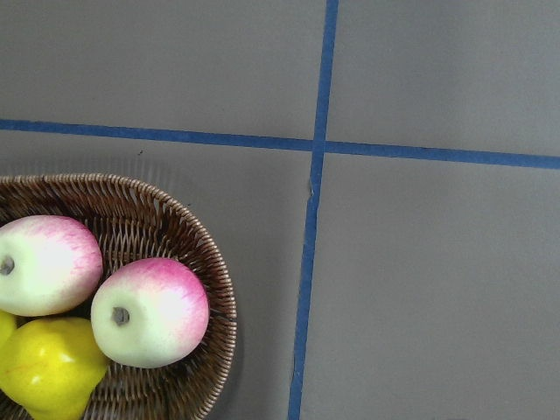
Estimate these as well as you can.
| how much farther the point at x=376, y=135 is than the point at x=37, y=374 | 6.7 cm |
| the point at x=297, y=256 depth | 35.0 cm |
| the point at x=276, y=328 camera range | 35.0 cm |
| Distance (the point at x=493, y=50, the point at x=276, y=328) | 29.9 cm |
